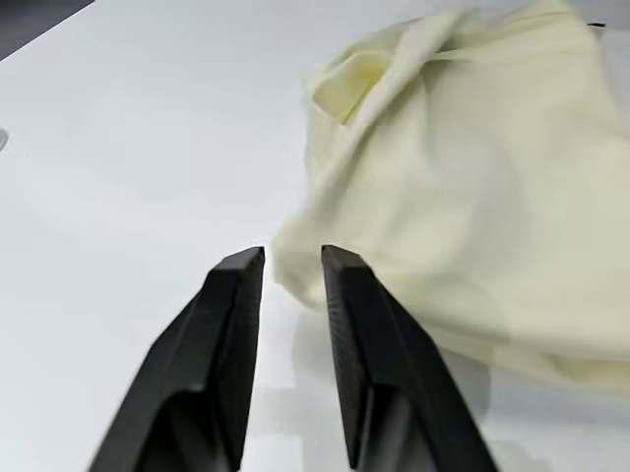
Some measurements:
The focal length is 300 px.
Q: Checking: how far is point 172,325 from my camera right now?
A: Approximately 6.3 cm.
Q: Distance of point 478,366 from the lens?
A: Roughly 12.1 cm.
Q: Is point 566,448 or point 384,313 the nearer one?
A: Point 384,313 is the nearer one.
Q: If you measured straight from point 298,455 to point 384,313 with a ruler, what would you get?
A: I'd say 7.8 cm.
